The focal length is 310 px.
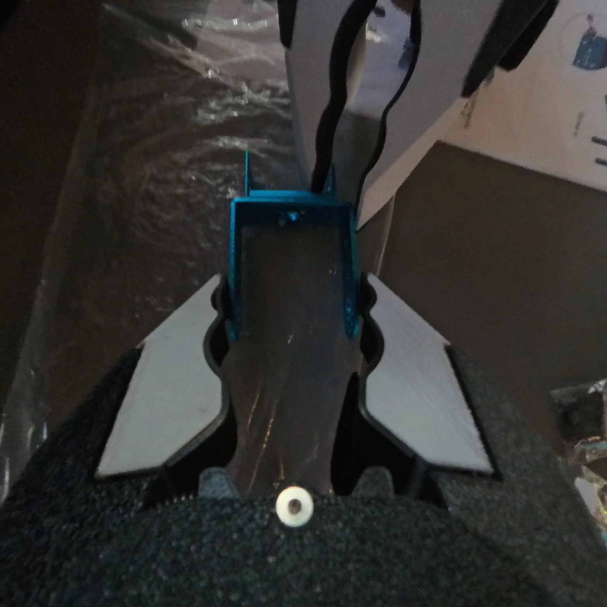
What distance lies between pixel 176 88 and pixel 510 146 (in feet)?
0.620

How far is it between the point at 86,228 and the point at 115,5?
127 mm

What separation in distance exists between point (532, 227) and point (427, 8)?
0.126 meters

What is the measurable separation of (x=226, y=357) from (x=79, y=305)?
0.084 m

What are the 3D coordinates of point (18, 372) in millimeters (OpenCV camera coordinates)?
(-151, 37, 163)

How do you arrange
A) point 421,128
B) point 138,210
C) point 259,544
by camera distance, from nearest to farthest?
point 259,544
point 421,128
point 138,210

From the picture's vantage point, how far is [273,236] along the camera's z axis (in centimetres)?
17.2

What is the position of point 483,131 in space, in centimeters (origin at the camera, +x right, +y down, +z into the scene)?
(10.0, -9.6, 17.8)

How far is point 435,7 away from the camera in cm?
10.0

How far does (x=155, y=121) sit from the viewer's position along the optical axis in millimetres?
173

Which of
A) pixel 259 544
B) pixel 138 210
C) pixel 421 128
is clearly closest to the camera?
pixel 259 544

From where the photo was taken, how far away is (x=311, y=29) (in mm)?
116

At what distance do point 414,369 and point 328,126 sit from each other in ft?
0.367

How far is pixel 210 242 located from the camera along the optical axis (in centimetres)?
17.0

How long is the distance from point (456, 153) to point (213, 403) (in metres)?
0.183

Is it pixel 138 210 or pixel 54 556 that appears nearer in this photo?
pixel 54 556

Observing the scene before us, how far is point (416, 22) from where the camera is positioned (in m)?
0.109

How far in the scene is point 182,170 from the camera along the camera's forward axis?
0.172 m

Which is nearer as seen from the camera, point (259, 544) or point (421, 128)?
point (259, 544)

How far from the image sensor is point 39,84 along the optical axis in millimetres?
172

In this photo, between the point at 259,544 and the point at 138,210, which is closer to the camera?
the point at 259,544

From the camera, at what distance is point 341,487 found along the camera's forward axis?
16.3 cm

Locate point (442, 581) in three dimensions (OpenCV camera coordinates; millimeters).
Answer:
(19, 39, 43)
